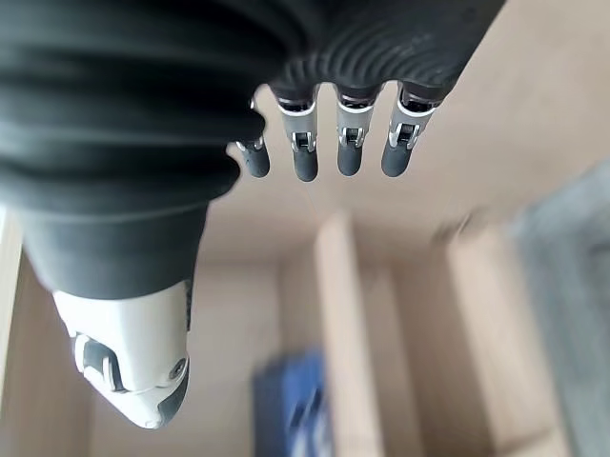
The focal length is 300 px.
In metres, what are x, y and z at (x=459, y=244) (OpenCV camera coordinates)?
(0.379, 0.010, 0.674)

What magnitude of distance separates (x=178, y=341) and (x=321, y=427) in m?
0.511

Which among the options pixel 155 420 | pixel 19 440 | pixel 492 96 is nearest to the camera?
pixel 155 420

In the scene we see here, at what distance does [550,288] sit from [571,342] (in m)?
0.104

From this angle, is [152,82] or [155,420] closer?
[152,82]

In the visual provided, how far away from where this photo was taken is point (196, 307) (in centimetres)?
62.2

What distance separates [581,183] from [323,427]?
2.052 ft

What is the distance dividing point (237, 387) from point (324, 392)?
0.203 m

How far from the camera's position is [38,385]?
0.923ft

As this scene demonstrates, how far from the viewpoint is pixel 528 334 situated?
60.5 centimetres

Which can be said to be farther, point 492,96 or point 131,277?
point 492,96

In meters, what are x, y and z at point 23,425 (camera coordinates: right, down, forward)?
(-0.243, 0.168, 0.260)

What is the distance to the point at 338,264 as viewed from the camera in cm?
49.5

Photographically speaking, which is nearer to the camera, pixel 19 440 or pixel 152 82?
pixel 152 82

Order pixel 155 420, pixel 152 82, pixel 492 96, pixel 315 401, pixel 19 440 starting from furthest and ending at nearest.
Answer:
pixel 315 401 → pixel 492 96 → pixel 19 440 → pixel 155 420 → pixel 152 82

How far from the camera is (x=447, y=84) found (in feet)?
0.273

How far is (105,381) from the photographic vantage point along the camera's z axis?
2.47 inches

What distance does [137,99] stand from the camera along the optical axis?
43mm

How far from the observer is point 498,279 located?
0.630 m

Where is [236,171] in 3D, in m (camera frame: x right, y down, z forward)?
(-0.012, -0.015, 0.067)

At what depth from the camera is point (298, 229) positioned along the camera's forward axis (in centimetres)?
52.4

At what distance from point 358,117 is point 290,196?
311 millimetres

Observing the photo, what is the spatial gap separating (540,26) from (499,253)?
1.617ft
